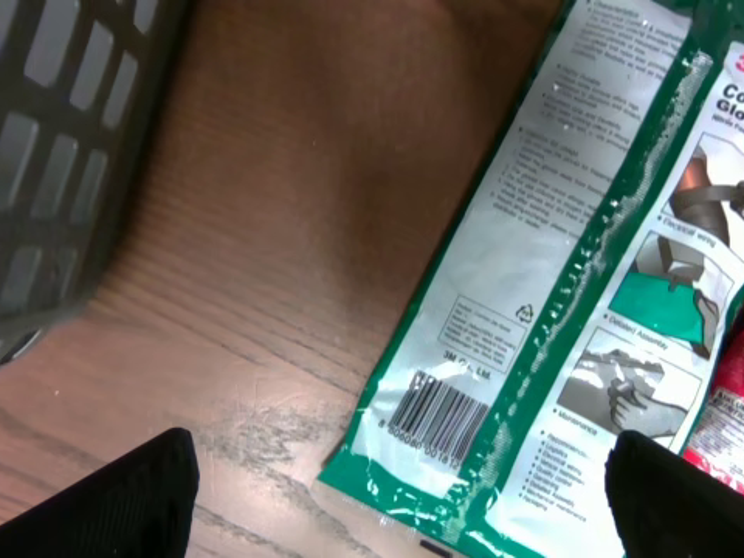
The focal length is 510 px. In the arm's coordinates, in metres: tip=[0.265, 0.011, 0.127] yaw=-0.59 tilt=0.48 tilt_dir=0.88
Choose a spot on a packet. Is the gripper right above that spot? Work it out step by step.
Packet: at (682, 115)
Going straight down, the gripper lands at: (380, 361)
Offset right in the image: about 0.128 m
Offset up in the image: about 0.109 m
Image right, in the arm's axes = (cos(yaw), sin(yaw)) = (cos(-0.59), sin(-0.59)) = (0.831, -0.556)
Image up, in the arm's axes = (-sin(yaw), cos(yaw)) = (0.556, 0.831)
Move = offset right * image right + offset up * image up = 0.128 * (0.831, -0.556) + 0.109 * (0.556, 0.831) = (0.167, 0.019) m
New position = tip + move = (0.265, 0.011) + (0.167, 0.019) = (0.432, 0.030) m
Length of the move = sqrt(0.167^2 + 0.019^2) = 0.168 m
Lined up (within 0.02 m)? 0.168 >= 0.02, so no
